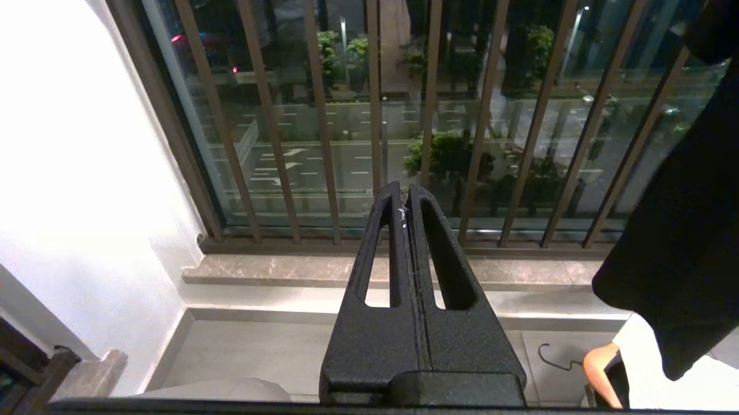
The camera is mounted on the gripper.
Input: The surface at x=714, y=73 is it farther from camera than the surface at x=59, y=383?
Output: No
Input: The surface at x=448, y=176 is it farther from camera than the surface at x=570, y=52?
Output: Yes
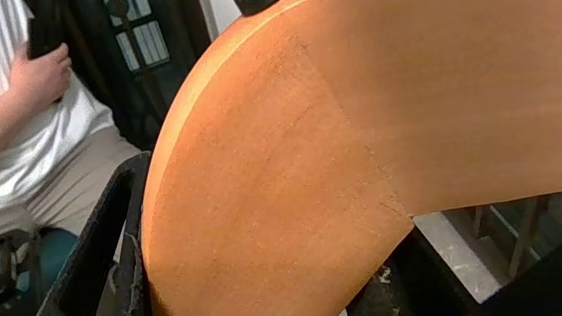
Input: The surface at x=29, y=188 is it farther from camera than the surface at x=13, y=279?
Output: Yes
